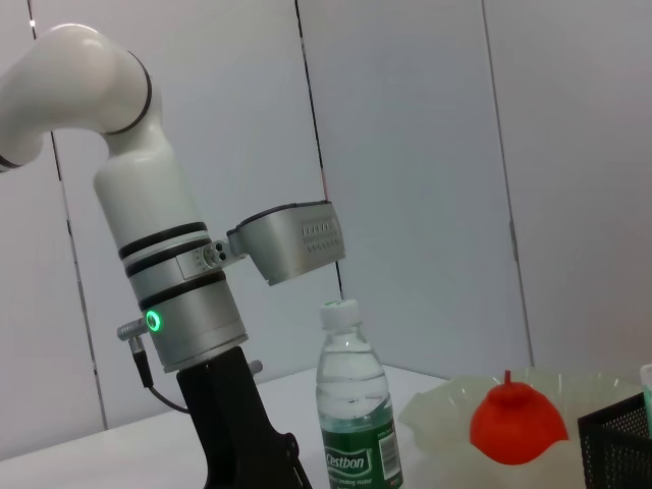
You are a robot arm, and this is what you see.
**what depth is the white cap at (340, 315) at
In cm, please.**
48.5 centimetres

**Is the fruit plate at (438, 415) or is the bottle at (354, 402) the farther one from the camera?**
The fruit plate

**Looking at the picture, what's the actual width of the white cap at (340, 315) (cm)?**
3.1 centimetres

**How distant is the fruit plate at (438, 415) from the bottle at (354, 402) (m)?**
0.159 metres

